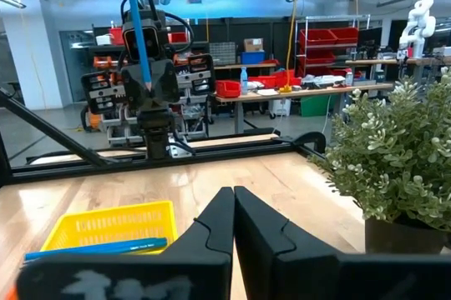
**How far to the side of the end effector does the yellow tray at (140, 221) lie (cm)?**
Should be 10cm to the left.

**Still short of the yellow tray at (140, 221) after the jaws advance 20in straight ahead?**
no

